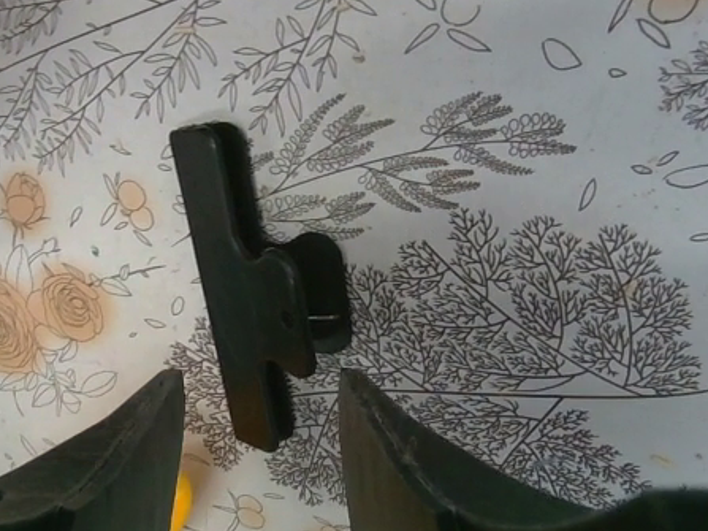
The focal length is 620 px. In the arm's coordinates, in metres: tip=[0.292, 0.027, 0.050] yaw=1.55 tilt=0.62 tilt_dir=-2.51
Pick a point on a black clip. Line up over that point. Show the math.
Black clip: pixel (277, 305)
Going straight down, the gripper lands at: (294, 345)
Gap right in the picture: about -0.005 m
Gap up in the picture: about 0.011 m
Picture right, in the arm's axes = (cos(yaw), sin(yaw)) = (cos(1.55), sin(1.55)) = (0.021, 1.000)
Picture up, in the arm's axes = (-sin(yaw), cos(yaw)) = (-1.000, 0.021)
Move = gap right * picture right + gap up * picture up = -0.005 * (0.021, 1.000) + 0.011 * (-1.000, 0.021) = (-0.011, -0.005) m
Goal = tip + move = (0.292, 0.027) + (-0.011, -0.005) = (0.281, 0.022) m
Distance to move = sqrt((-0.011)^2 + (-0.005)^2) = 0.012 m
Already lined up (within 0.02 m)? 0.012 < 0.02, so yes
